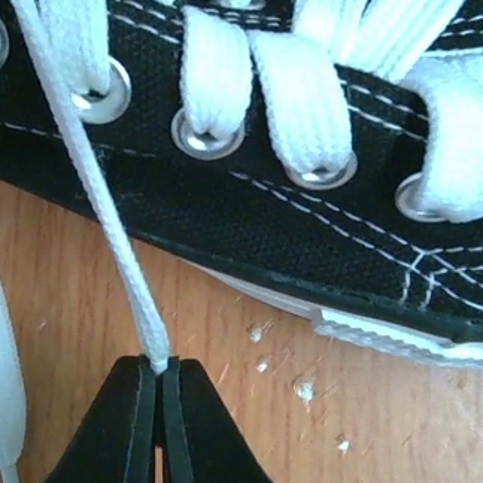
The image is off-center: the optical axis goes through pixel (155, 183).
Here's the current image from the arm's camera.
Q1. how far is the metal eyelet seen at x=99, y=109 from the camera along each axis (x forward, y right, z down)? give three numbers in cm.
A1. (7.7, -0.7, -1.0)

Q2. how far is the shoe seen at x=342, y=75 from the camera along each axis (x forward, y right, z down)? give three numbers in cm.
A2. (7.5, 2.4, -1.4)

